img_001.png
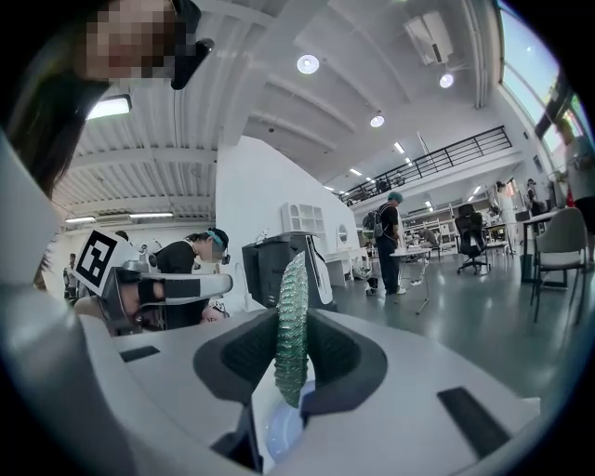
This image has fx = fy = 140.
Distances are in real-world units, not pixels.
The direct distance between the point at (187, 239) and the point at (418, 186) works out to 605 centimetres.
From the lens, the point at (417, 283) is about 183 centimetres away.
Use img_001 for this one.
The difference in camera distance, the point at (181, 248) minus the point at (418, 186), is -310 centimetres.
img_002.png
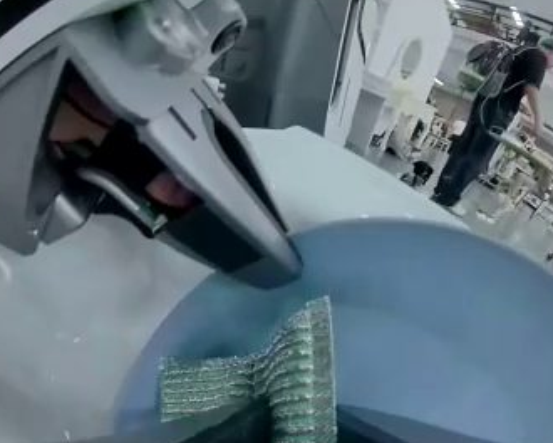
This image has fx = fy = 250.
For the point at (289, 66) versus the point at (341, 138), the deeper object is the point at (341, 138).
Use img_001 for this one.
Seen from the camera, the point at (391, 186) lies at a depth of 478 centimetres.
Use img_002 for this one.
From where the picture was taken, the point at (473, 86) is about 138 centimetres away.
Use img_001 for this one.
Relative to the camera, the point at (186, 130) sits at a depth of 123 centimetres.
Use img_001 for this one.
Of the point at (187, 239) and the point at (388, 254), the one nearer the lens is the point at (187, 239).
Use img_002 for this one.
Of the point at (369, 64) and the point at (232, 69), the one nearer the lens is the point at (232, 69).
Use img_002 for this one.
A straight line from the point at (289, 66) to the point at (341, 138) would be 48 centimetres long.
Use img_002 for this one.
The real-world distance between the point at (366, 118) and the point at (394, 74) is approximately 97 centimetres.
